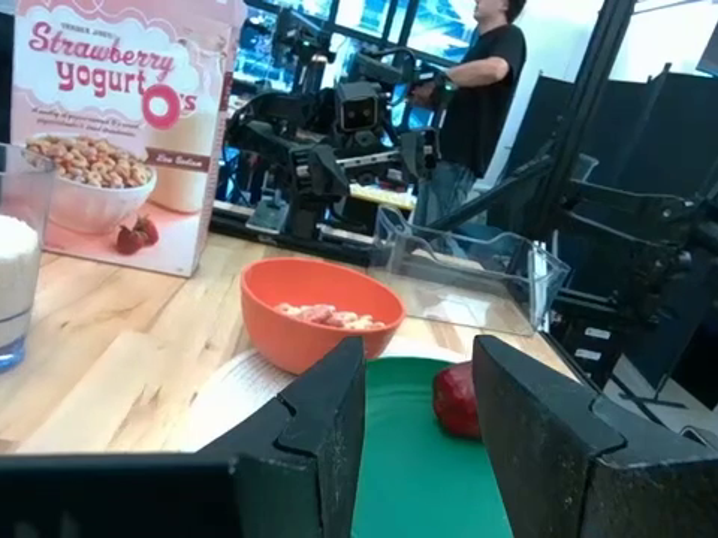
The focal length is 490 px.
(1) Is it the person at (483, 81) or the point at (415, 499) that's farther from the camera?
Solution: the person at (483, 81)
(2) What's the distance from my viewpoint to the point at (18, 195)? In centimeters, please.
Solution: around 31.8 centimeters
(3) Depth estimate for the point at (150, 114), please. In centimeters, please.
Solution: around 51.3 centimeters
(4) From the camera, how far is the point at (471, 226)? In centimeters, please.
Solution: around 79.3 centimeters
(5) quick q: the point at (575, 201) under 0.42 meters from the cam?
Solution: no
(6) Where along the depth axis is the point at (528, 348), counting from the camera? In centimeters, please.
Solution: around 64.3 centimeters
